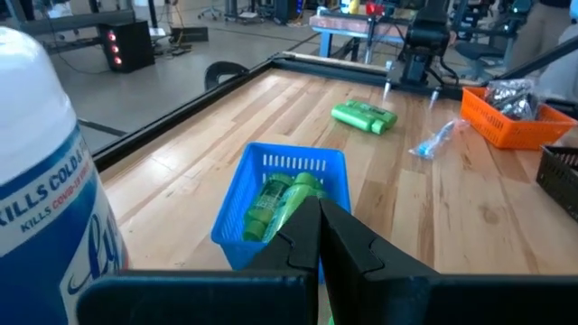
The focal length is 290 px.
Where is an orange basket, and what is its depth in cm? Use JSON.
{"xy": [512, 134], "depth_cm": 46.7}
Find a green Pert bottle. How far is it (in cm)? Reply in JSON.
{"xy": [359, 118], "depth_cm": 51.1}
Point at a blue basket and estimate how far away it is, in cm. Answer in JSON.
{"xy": [267, 158], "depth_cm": 34.9}
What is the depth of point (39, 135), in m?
0.085
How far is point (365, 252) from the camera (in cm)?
6.5
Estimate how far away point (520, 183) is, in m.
0.410
